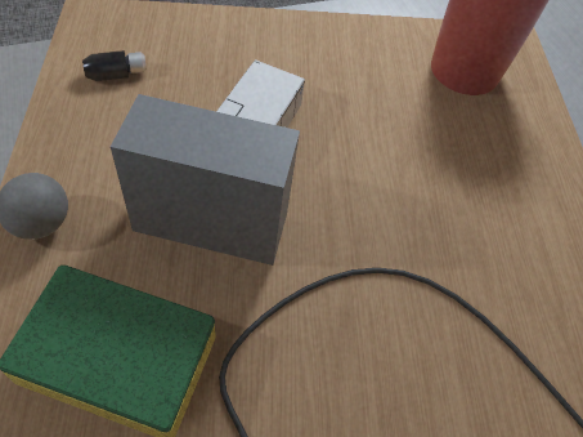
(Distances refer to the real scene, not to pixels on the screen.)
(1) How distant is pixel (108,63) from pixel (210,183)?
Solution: Roughly 17.5 centimeters.
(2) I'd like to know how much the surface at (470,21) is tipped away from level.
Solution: Roughly 88°.
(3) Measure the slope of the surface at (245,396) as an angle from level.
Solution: Roughly 0°.
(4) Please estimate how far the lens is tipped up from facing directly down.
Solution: Roughly 32°.
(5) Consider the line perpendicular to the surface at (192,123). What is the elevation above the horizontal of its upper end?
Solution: Roughly 90°.
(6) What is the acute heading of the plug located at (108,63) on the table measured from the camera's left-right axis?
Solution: Roughly 15°.
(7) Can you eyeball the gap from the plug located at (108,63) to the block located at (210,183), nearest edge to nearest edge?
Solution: Roughly 9.5 centimeters.
